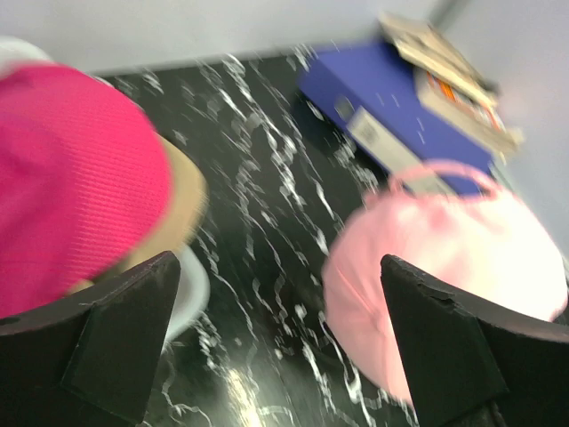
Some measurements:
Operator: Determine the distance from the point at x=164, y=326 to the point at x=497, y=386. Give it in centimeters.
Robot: About 10.8 centimeters, straight-line.
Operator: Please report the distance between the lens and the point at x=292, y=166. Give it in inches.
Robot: Roughly 20.2 inches from the viewpoint.
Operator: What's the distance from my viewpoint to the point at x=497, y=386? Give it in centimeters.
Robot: Looks like 7.0 centimeters.
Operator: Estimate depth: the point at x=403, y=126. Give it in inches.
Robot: Its depth is about 20.0 inches.
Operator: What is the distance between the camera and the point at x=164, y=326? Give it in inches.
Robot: That's 5.2 inches.
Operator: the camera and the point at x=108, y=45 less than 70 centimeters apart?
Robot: yes
